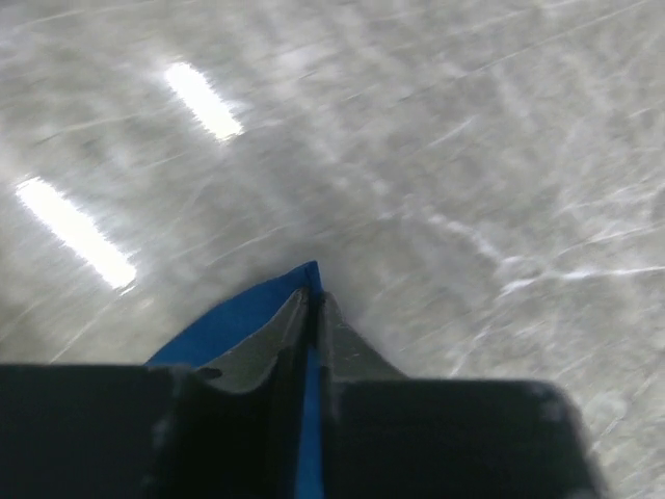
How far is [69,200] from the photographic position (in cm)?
17.4

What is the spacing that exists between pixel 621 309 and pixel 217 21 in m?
0.28

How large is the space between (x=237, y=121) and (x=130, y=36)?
5.3 centimetres

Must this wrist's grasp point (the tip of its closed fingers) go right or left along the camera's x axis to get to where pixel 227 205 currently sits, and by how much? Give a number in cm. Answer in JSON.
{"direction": "left", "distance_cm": 4.2}

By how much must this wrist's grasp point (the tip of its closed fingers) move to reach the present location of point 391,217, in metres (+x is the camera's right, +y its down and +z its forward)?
(0.036, -0.035, 0.057)

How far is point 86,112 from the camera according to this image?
16.9 centimetres

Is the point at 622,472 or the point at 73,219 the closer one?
the point at 622,472

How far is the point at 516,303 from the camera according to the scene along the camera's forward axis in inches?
9.21

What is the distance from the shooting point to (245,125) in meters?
0.18

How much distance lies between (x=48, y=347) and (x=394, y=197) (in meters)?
0.18

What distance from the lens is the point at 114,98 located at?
17.0 cm

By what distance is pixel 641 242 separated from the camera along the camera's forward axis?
0.24 m

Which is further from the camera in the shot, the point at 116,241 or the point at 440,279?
the point at 440,279

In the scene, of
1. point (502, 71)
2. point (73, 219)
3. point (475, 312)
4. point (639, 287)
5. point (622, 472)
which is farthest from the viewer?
point (639, 287)

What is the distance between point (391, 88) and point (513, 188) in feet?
0.28

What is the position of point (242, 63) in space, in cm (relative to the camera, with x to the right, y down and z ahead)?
(-3.9, -8.2, 17.7)

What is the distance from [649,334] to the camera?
261mm

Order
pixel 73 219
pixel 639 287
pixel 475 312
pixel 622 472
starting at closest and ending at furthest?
pixel 622 472, pixel 73 219, pixel 475 312, pixel 639 287

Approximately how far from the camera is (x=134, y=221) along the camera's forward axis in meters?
0.18

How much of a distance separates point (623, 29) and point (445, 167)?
0.12 meters

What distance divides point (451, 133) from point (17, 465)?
8.11 inches

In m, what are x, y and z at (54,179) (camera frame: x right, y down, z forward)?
(-0.118, -0.031, 0.171)

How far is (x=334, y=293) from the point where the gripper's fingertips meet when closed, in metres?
0.06

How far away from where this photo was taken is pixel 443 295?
223 millimetres

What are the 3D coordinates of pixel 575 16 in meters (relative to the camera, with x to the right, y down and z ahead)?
(0.124, -0.120, 0.204)

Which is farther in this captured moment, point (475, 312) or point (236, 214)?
point (475, 312)

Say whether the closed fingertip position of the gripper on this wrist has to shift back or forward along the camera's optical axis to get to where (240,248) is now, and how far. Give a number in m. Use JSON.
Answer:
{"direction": "forward", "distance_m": 0.045}
